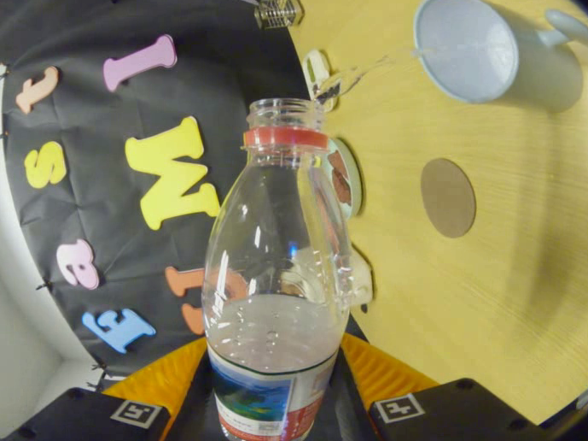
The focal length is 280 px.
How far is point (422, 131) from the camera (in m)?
0.272
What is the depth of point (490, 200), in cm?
19.4
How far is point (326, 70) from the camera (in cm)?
44.0
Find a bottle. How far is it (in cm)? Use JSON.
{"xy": [276, 280], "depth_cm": 9.7}
